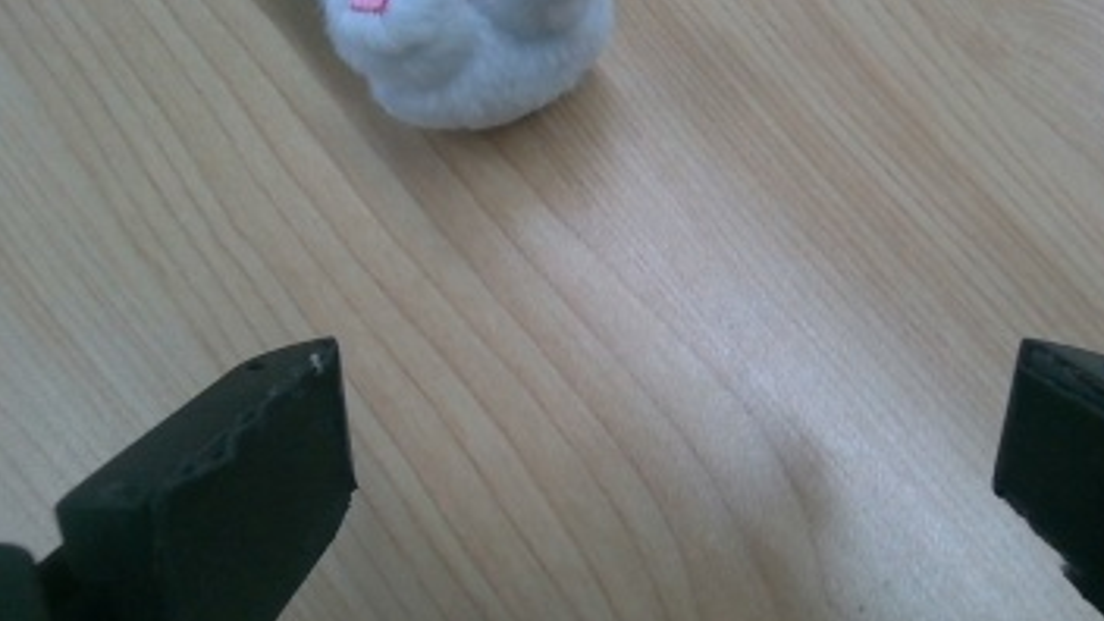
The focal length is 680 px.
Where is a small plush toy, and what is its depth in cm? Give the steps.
Position in the image: (472, 26)
Endpoints: (330, 37), (606, 37)
Span in pixels = 606 − 330 = 276 px
Real span ≈ 5.1 cm
Depth = focal length × real span / span in pixels = 680 × 5.1 / 276 = 12.6 cm
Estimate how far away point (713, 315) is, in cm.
14.6
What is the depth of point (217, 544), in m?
0.064
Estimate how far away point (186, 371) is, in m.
0.144
